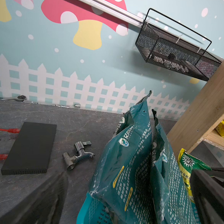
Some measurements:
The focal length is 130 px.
the metal tap at (78, 154) lateral offset from jaws	left by 166mm
the black box at (28, 147) lateral side vs the fingertips	left
the metal tap at (78, 154) forward distance from tips along the gripper's pointing direction	261mm
